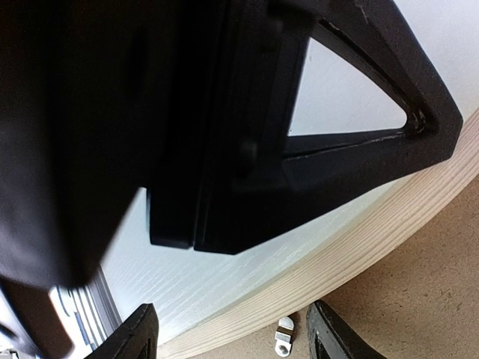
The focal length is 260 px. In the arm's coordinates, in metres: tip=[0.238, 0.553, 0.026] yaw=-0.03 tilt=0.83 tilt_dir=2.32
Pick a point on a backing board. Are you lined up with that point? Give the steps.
Backing board: at (426, 300)
Spot straight below the gripper: (271, 290)
Error right in the image ≈ 0.073 m
Error up in the image ≈ 0.002 m
Image right, in the arm's axes = (cos(yaw), sin(yaw)) = (cos(-0.03), sin(-0.03)) = (1.000, -0.030)
Image up, in the arm's axes = (-sin(yaw), cos(yaw)) = (0.030, 1.000)
Move = error right × image right + error up × image up = 0.073 × (1.000, -0.030) + 0.002 × (0.030, 1.000) = (0.073, 0.000) m
New position = tip + move = (0.238, 0.553) + (0.073, 0.000) = (0.311, 0.553) m
Length of the move = √(0.073² + 0.000²) = 0.073 m
Lined up (within 0.02 m)? 0.073 ≥ 0.02, so no
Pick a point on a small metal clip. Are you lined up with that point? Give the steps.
Small metal clip: at (284, 339)
Spot straight below the gripper: (271, 290)
Error right in the image ≈ 0.010 m
Error up in the image ≈ -0.025 m
Image right, in the arm's axes = (cos(yaw), sin(yaw)) = (cos(-0.03), sin(-0.03)) = (1.000, -0.030)
Image up, in the arm's axes = (-sin(yaw), cos(yaw)) = (0.030, 1.000)
Move = error right × image right + error up × image up = 0.010 × (1.000, -0.030) + (-0.025) × (0.030, 1.000) = (0.009, -0.025) m
New position = tip + move = (0.238, 0.553) + (0.009, -0.025) = (0.247, 0.528) m
Length of the move = √(0.009² + (-0.025)²) = 0.027 m
Lined up (within 0.02 m)? 0.027 ≥ 0.02, so no
